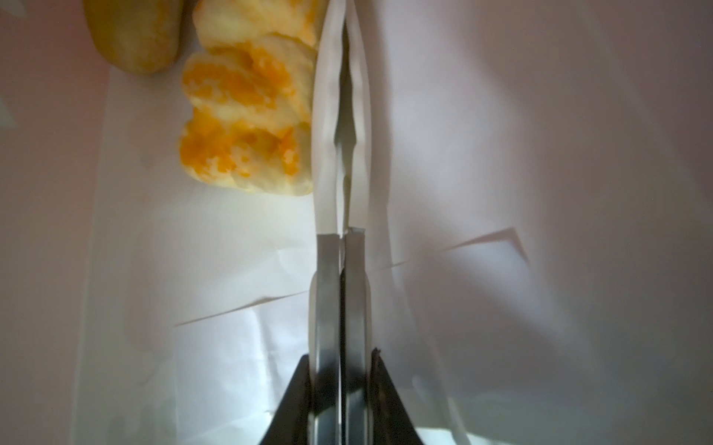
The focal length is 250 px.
The fake bread at x=247, y=123 sits 11.4 cm from the camera.
Between the point at x=219, y=338 and the point at x=524, y=370, the one lying at greater depth is the point at x=219, y=338.
Seen from the camera, the point at x=484, y=303 lies at a depth of 10.0 cm.
